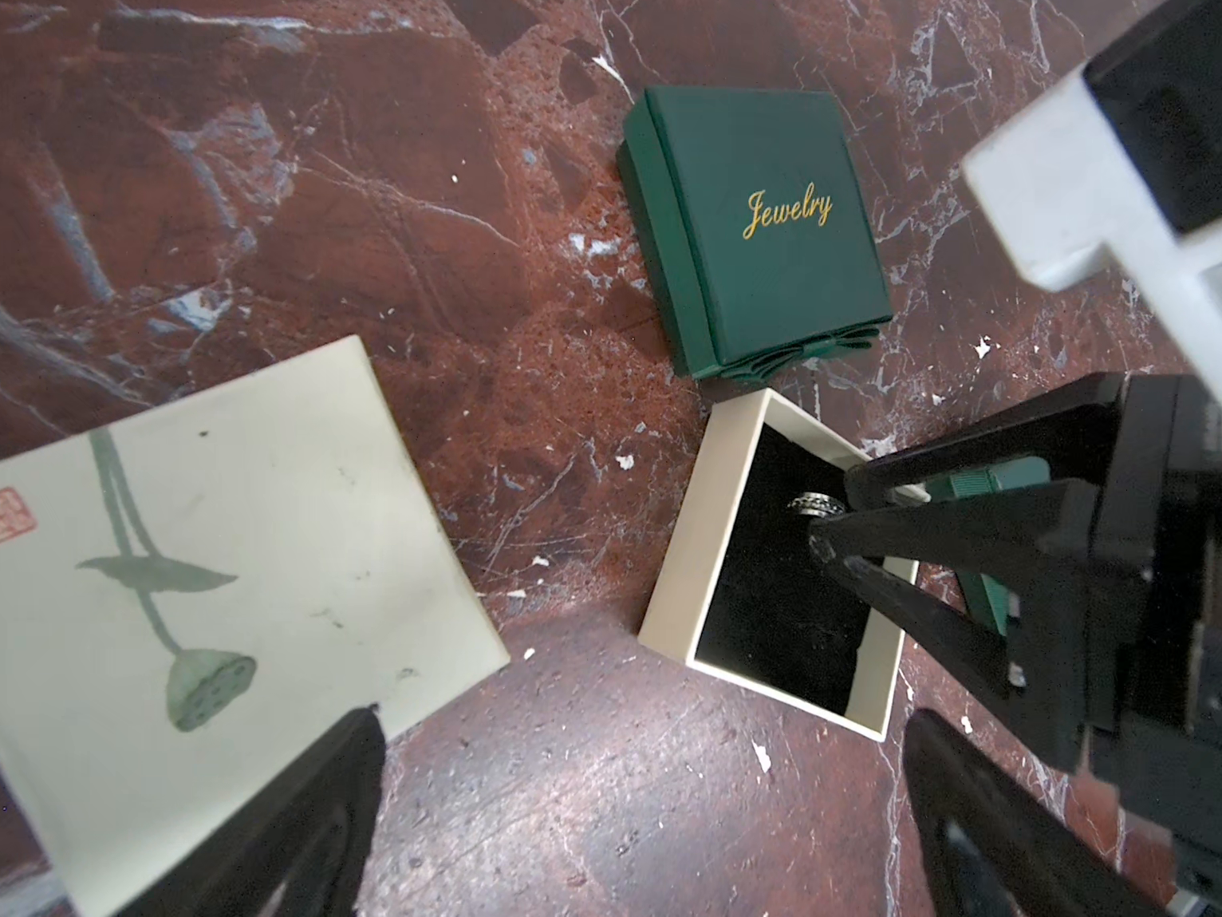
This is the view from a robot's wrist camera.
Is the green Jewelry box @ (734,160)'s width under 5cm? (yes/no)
no
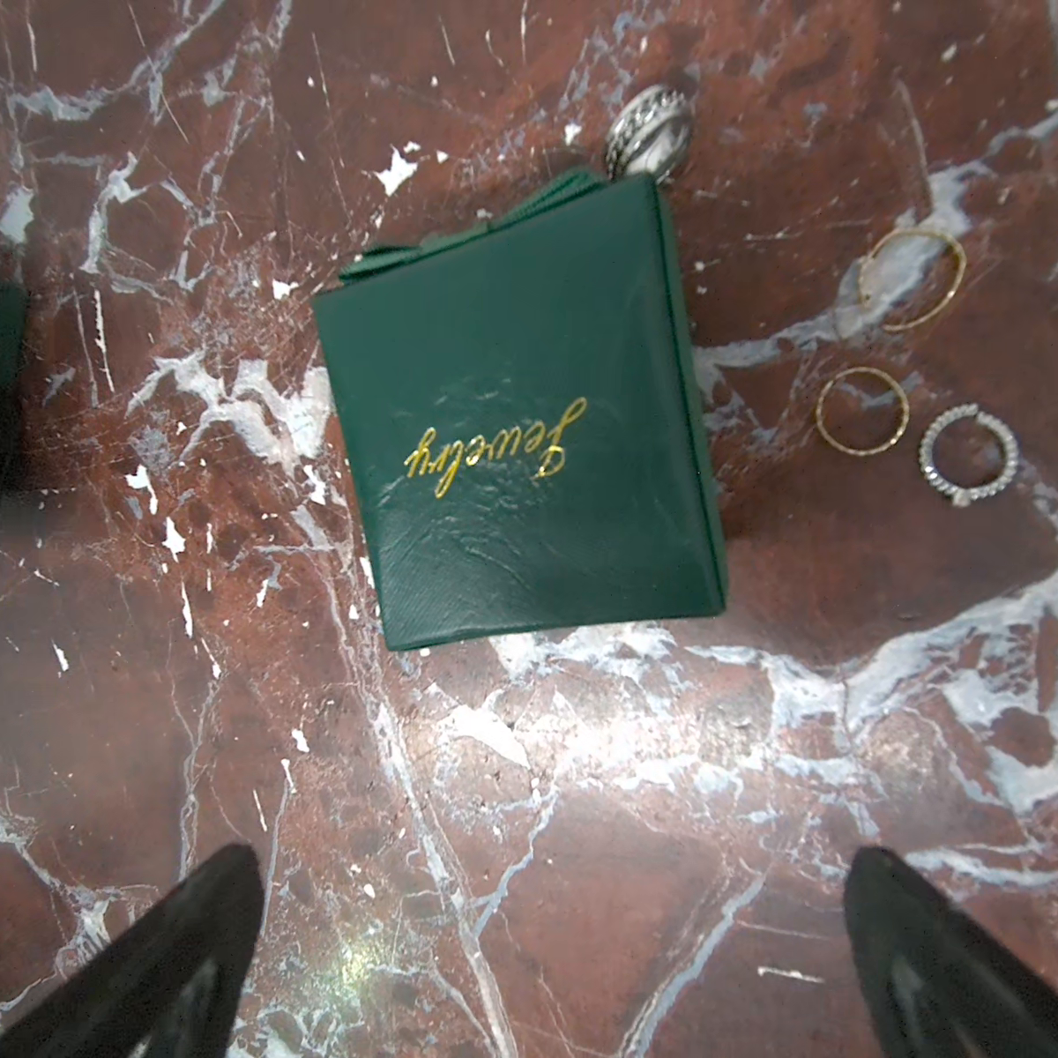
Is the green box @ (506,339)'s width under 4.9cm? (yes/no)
no
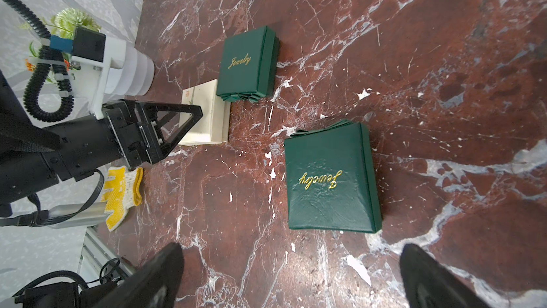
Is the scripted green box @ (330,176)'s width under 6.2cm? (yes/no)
no
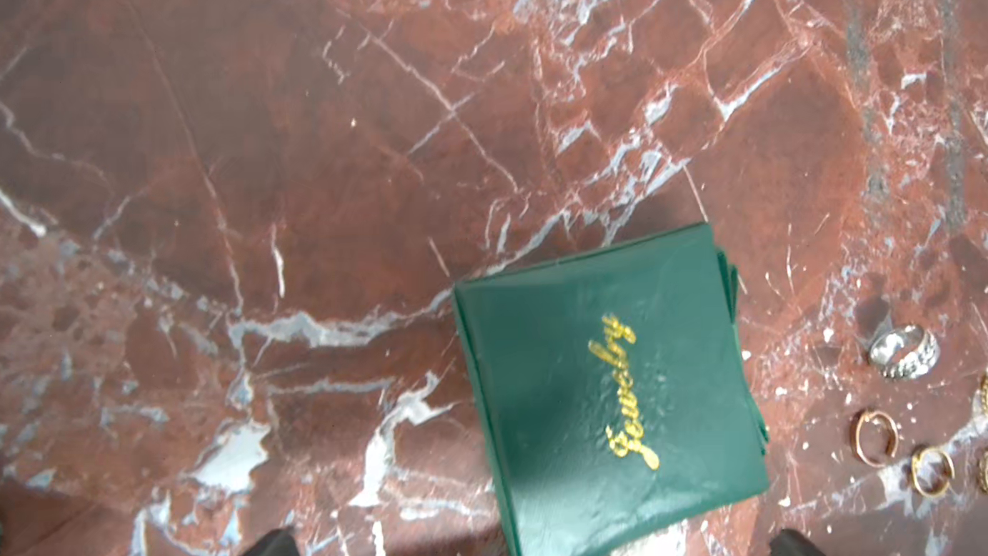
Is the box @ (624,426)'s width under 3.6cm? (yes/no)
no
